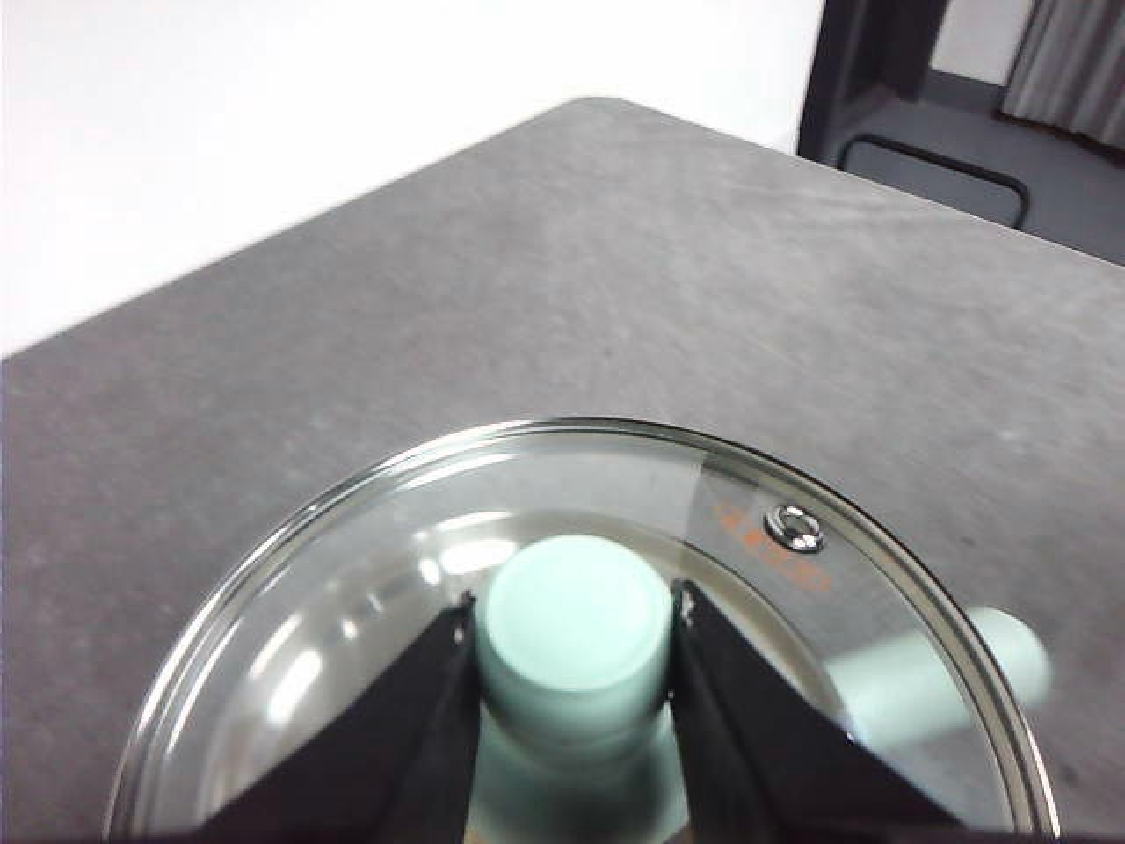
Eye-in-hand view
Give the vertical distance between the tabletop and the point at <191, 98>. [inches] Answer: around 4.5 inches
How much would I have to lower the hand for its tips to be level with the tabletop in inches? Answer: around 9.0 inches
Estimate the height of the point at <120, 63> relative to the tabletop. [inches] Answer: around 5.8 inches
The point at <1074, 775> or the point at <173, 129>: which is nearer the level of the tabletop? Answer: the point at <1074, 775>
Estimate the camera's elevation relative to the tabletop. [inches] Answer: around 13.1 inches
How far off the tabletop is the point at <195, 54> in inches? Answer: around 5.5 inches
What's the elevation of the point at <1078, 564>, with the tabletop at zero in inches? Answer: around 0.0 inches
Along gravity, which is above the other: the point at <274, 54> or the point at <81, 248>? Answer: the point at <274, 54>
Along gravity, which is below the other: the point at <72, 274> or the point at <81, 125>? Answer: the point at <72, 274>
